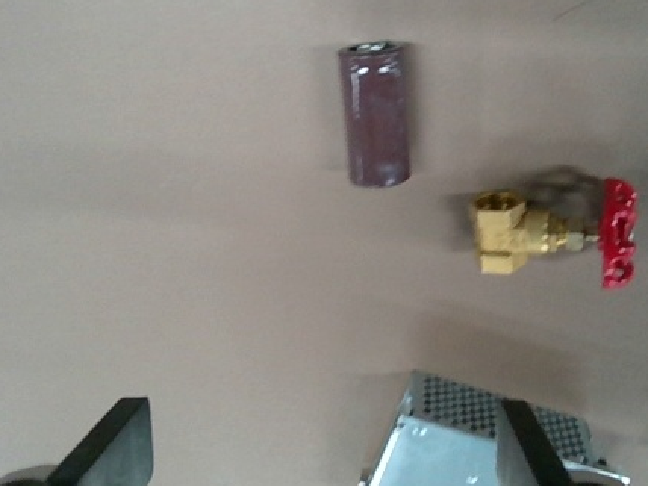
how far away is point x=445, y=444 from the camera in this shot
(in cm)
31.8 cm
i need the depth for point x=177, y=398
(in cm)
38.5 cm
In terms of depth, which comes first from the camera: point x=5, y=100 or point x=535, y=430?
Point x=535, y=430
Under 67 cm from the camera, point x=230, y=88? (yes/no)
Yes
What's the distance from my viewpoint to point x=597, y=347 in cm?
31.8 cm
